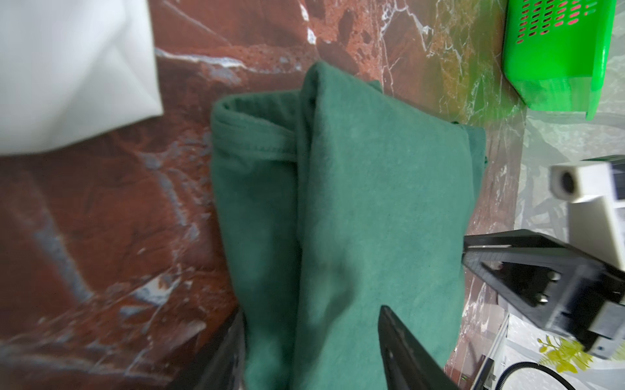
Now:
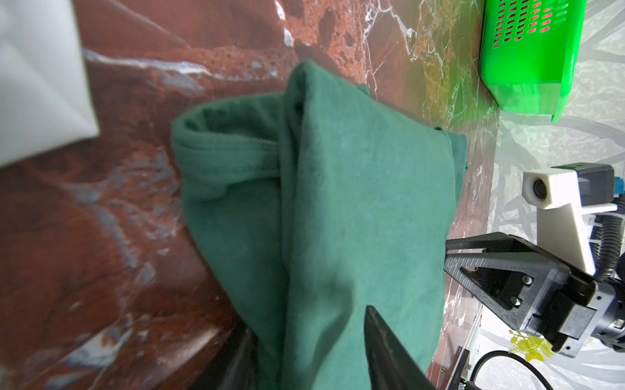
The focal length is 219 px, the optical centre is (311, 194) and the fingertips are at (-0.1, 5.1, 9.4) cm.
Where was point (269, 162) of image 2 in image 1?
[289, 146]
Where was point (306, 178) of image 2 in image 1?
[317, 162]
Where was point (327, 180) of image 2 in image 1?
[335, 164]
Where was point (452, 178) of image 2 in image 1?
[469, 171]
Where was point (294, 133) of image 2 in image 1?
[309, 125]
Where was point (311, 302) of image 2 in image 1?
[321, 271]
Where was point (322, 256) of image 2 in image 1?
[330, 231]
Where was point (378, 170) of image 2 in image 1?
[389, 159]
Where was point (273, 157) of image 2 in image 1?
[292, 143]
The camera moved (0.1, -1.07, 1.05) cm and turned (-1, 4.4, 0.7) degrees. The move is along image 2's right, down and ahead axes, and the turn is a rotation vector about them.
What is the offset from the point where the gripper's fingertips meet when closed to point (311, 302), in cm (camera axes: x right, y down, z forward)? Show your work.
Match in image 1: (321, 271)
Lens distortion: small
With the camera's turn undone = (321, 271) rotated by (1, -4.4, -0.7) degrees = (305, 267)
Shift in y = 267 - 302 = -35 px
Pixels from centre = 267 - 194 = 73 px
Depth = (focal length · move down - pixels from centre · move ahead) / shift = (219 · (-1.07) - 73 · 1.05) / (-35) = (-234.33 - 76.65) / (-35) = -310.98 / (-35) = 8.9 cm
Right of the camera ≈ 0.0 cm
Down from the camera ≈ 4.1 cm
From the fingertips = (right, down, depth) - fingertips = (0.0, 4.1, 8.9) - (-0.1, 5.1, 9.4) = (0.1, -1.0, -0.5) cm
Between the fingers? maybe
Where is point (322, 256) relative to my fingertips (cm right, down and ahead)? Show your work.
Match in image 1: (330, 231)
Lens distortion: small
With the camera's turn undone = (330, 231) rotated by (1, -4.4, -0.7) degrees = (314, 227)
Shift in y = 227 - 256 = -29 px
Pixels from centre = 227 - 194 = 33 px
Depth = (focal length · move down - pixels from centre · move ahead) / shift = (219 · (-1.07) - 33 · 1.05) / (-29) = (-234.33 - 34.65) / (-29) = -268.98 / (-29) = 9.3 cm
Right of the camera = (x - centre x) · depth / focal length = (322 - 311) · 9.3 / 219 = 0.5 cm
Down from the camera = (y - centre y) · depth / focal length = (256 - 194) · 9.3 / 219 = 2.6 cm
From the fingertips = (right, down, depth) - fingertips = (0.5, 2.6, 9.3) - (-0.1, 5.1, 9.4) = (0.6, -2.5, -0.1) cm
Between the fingers? no
